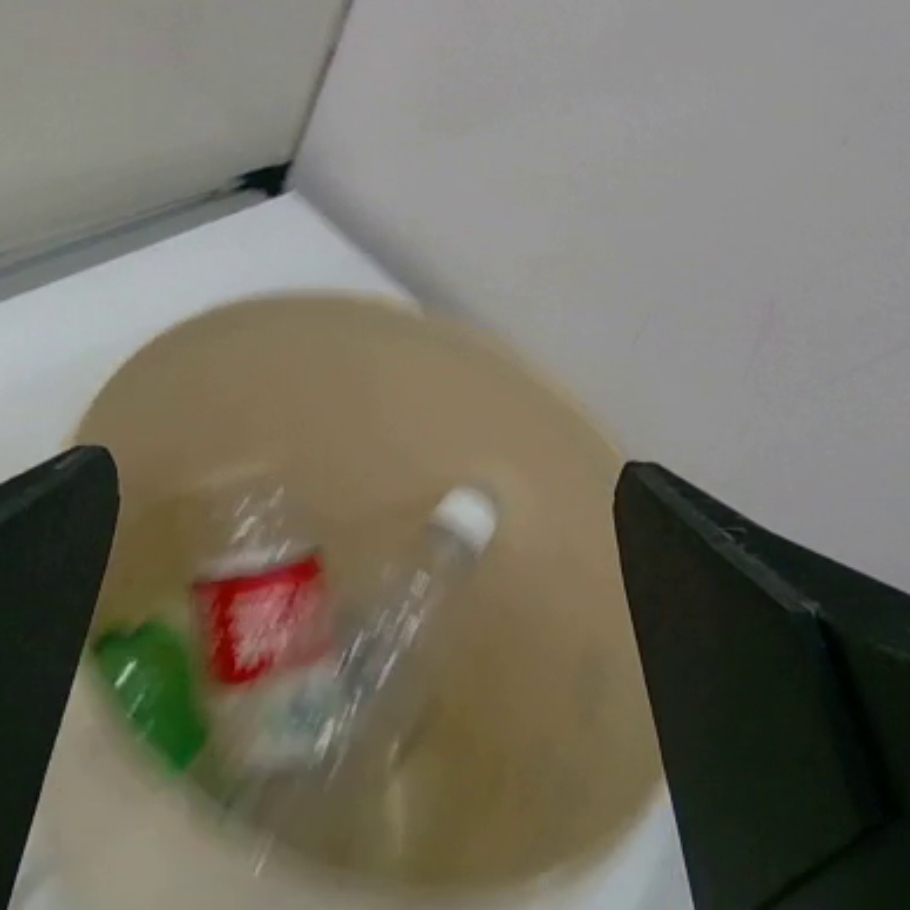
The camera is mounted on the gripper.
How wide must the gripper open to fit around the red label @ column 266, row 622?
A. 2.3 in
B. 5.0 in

A

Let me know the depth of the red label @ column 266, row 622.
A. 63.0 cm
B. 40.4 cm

B

